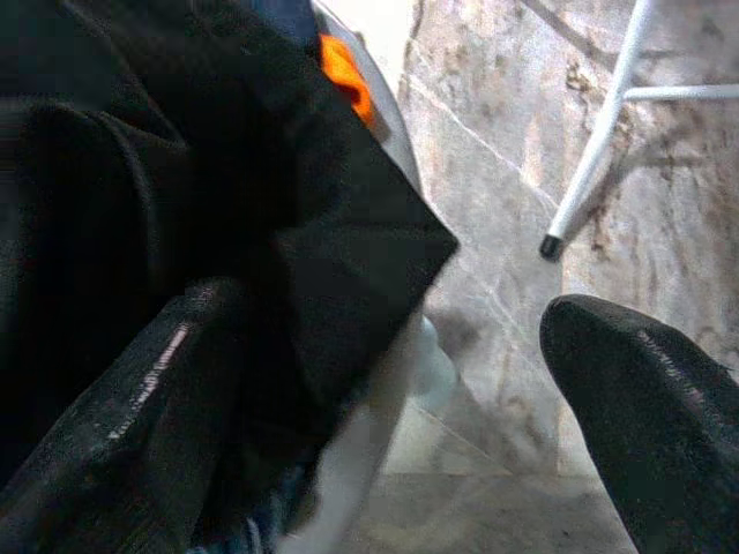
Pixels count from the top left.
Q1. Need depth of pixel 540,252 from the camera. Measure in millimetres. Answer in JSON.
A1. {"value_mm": 725}

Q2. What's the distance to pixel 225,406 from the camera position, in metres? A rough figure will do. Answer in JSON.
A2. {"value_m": 0.09}

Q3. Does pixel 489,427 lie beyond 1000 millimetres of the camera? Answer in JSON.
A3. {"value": false}

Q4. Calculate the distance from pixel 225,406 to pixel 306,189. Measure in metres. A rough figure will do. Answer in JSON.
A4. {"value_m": 0.06}

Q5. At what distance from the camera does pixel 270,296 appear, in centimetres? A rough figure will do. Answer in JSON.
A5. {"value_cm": 11}

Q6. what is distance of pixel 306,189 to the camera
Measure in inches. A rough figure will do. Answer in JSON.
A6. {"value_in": 5}

